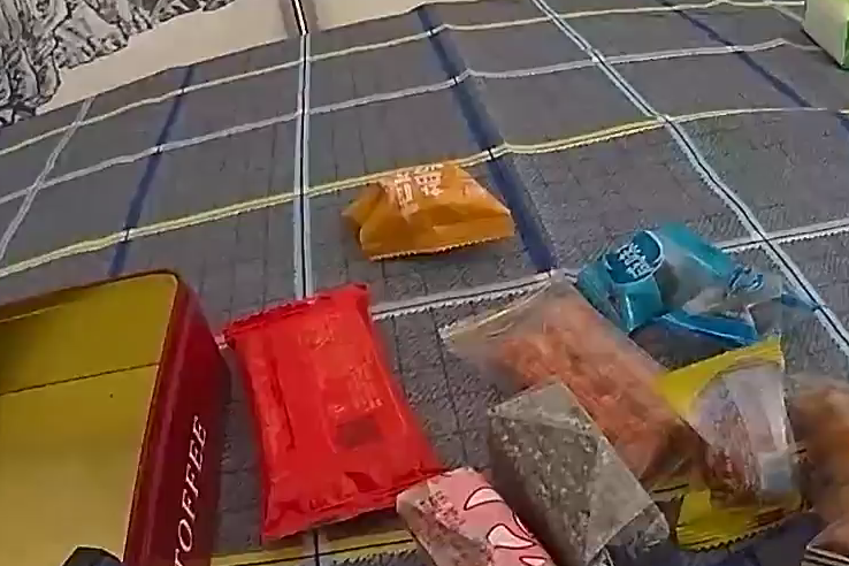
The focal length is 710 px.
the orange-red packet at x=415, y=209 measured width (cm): 3.6
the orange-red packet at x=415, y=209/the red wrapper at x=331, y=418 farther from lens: orange-red packet
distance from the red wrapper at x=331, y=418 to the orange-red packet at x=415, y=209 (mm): 102
